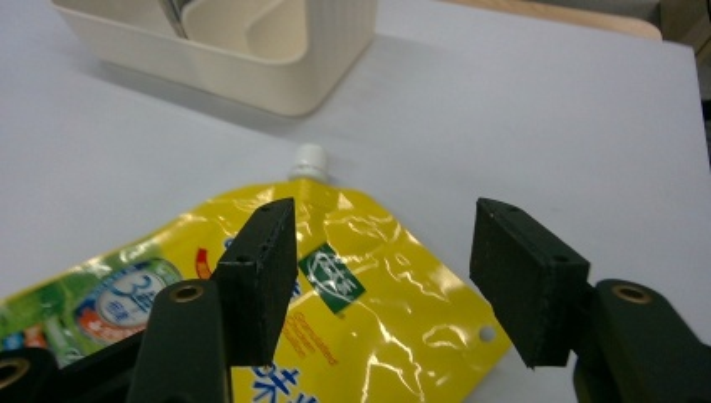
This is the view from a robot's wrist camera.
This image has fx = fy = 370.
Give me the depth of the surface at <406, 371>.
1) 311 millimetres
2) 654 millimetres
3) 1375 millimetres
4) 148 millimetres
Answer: 4)
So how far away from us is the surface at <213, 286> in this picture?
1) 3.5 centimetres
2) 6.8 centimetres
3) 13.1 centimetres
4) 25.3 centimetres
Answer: 2)
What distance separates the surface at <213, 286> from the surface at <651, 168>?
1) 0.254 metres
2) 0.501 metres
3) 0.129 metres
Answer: 1)
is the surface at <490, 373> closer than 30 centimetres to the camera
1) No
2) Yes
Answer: 2)
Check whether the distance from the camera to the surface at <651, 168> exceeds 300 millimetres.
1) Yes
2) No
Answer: 2)
